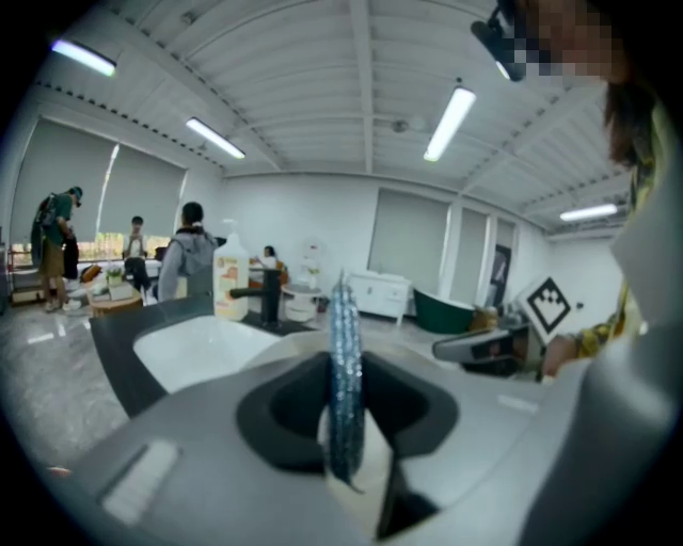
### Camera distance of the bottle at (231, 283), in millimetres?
It's 426 mm away.

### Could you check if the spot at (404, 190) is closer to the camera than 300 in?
yes

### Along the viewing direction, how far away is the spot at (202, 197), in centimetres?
Roughly 301.0 cm.

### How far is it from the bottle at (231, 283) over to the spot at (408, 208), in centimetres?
Roughly 339.0 cm.

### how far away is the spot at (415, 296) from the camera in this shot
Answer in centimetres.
It's roughly 271.9 cm from the lens.

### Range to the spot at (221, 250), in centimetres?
Looks like 41.5 cm.

